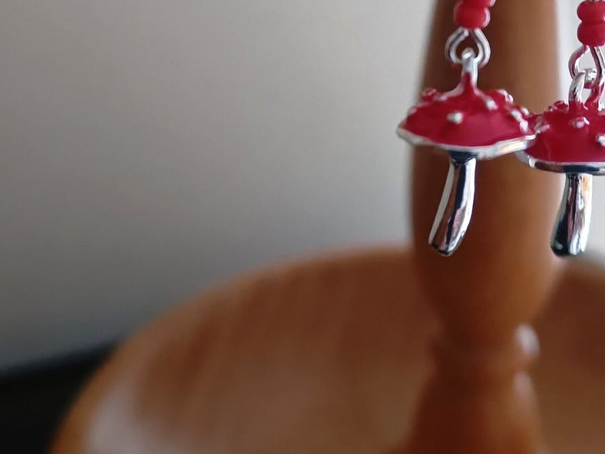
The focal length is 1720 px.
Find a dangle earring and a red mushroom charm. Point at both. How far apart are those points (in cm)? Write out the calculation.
Dangle earring: at (470, 48), depth ~ 15.8 cm
Red mushroom charm: at (464, 145), depth ~ 14.5 cm
Difference across the image ~ 0.8 cm
Depth difference = 15.8 - 14.5 = 1.3 cm
Total distance = sqrt(difference across the image**2 + depth difference**2) = sqrt(0.8**2 + 1.3**2) = 1.5 cm
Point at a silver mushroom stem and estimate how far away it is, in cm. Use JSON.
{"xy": [455, 204], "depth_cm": 14.9}
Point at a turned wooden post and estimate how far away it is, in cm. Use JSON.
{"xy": [478, 415], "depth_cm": 20.7}
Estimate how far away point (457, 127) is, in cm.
14.6
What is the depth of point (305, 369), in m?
0.254
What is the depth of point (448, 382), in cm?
20.7
